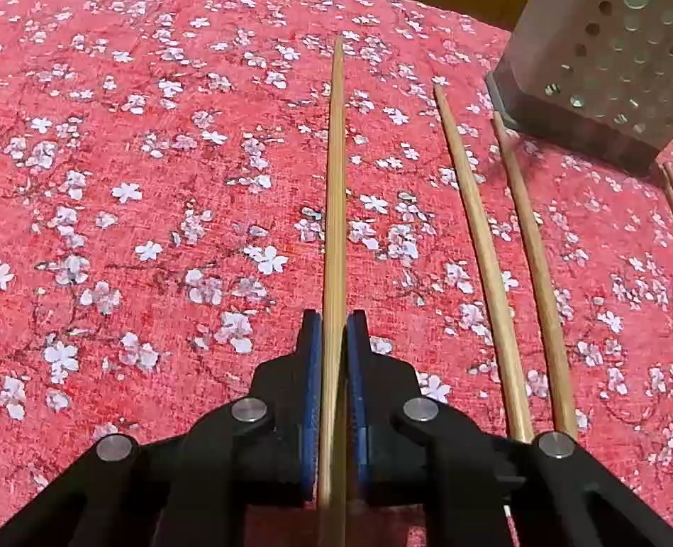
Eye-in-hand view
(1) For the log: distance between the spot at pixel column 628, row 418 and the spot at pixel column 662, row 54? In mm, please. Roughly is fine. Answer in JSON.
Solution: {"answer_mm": 184}
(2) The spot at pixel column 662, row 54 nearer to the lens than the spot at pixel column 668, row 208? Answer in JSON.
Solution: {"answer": true}
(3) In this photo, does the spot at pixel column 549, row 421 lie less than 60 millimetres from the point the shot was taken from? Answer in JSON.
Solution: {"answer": false}
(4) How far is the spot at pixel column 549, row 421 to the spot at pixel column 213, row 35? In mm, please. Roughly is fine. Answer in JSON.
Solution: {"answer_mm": 239}
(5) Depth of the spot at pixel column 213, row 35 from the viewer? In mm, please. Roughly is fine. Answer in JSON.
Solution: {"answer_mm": 204}
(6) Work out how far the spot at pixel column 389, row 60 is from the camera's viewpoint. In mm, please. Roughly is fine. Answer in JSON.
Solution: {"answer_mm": 229}
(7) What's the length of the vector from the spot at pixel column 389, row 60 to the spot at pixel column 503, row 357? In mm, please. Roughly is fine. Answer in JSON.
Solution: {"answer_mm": 177}
